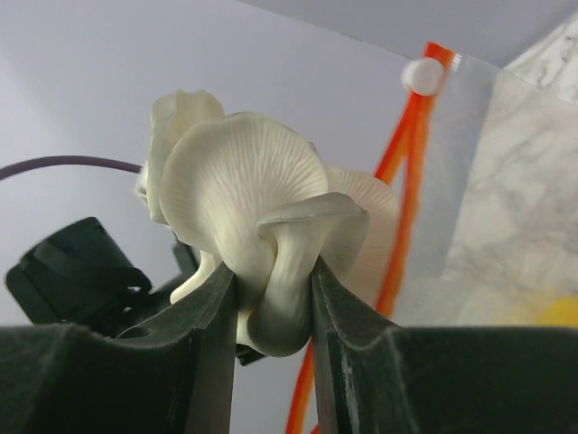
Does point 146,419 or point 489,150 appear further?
point 489,150

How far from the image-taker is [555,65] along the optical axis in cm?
47.2

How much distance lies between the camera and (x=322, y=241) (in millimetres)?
130

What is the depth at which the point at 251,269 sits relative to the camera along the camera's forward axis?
124 mm

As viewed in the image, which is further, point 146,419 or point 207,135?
point 207,135

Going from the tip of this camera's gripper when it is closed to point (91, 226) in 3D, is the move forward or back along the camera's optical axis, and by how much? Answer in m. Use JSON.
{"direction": "forward", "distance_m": 0.095}

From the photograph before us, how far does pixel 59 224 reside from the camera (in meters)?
0.583

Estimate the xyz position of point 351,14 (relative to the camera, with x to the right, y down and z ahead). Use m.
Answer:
(0.105, -0.356, 0.612)

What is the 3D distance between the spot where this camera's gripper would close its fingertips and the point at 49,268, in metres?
0.173

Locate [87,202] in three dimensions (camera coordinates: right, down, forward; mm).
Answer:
(-343, -28, 591)

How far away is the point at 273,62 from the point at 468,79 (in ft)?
1.236

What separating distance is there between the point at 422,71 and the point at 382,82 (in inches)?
22.31

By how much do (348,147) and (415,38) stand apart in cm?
22.5

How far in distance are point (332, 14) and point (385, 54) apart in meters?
0.128

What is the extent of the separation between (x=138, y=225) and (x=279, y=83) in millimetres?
355

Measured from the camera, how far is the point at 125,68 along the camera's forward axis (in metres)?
0.625

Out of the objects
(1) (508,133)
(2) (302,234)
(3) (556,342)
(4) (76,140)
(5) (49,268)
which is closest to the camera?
(3) (556,342)

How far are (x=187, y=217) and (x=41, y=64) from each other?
2.224ft

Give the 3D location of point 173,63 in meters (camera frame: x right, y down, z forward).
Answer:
(-0.212, -0.280, 0.635)

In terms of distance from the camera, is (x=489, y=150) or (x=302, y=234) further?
(x=489, y=150)

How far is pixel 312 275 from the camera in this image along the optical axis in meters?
0.122

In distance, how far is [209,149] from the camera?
126mm

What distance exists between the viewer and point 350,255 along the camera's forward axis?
0.147m

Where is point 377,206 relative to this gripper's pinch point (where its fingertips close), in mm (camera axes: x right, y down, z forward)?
(44, -25, 10)

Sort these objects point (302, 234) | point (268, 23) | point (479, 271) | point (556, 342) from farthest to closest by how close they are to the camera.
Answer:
1. point (268, 23)
2. point (479, 271)
3. point (302, 234)
4. point (556, 342)

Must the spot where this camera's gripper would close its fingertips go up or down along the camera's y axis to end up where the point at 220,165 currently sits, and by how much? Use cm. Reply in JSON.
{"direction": "up", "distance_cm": 3.9}

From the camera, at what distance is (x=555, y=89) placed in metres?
0.455
